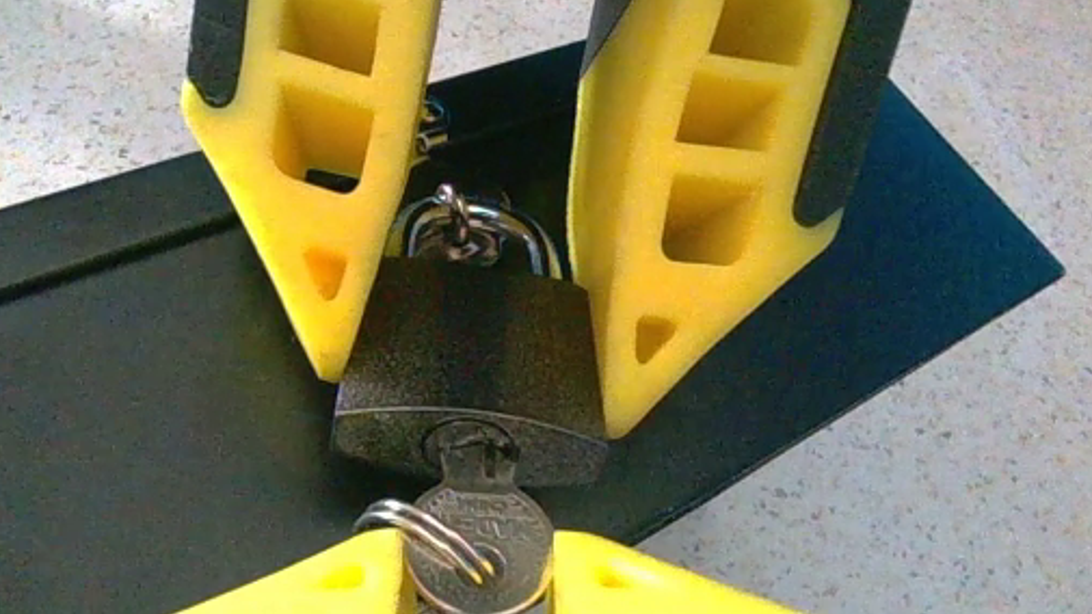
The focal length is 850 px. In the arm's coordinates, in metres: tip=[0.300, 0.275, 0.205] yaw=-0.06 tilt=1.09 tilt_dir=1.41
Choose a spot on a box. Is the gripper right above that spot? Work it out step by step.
Box: pixel (33, 450)
Going straight down, the gripper lands at: (480, 578)
Offset right in the image ~ -0.057 m
Offset up in the image ~ 0.020 m
Image right, in the arm's axes = (cos(yaw), sin(yaw)) = (cos(-0.06), sin(-0.06)) = (0.998, -0.060)
Image up, in the arm's axes = (-sin(yaw), cos(yaw)) = (0.060, 0.998)
Move = offset right * image right + offset up * image up = -0.057 * (0.998, -0.060) + 0.020 * (0.060, 0.998) = (-0.056, 0.023) m
New position = tip + move = (0.300, 0.275) + (-0.056, 0.023) = (0.244, 0.298) m
Length of the move = sqrt((-0.056)**2 + 0.023**2) = 0.061 m
Lined up (within 0.02 m)? 0.061 >= 0.02, so no
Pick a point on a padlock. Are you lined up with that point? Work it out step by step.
Padlock: pixel (470, 364)
Going straight down, the gripper lands at: (480, 578)
Offset right in the image ~ -0.002 m
Offset up in the image ~ 0.022 m
Image right, in the arm's axes = (cos(yaw), sin(yaw)) = (cos(-0.06), sin(-0.06)) = (0.998, -0.060)
Image up, in the arm's axes = (-sin(yaw), cos(yaw)) = (0.060, 0.998)
Move = offset right * image right + offset up * image up = -0.002 * (0.998, -0.060) + 0.022 * (0.060, 0.998) = (-0.001, 0.022) m
New position = tip + move = (0.300, 0.275) + (-0.001, 0.022) = (0.299, 0.297) m
Length of the move = sqrt((-0.001)**2 + 0.022**2) = 0.022 m
Lined up (within 0.02 m)? 0.022 >= 0.02, so no
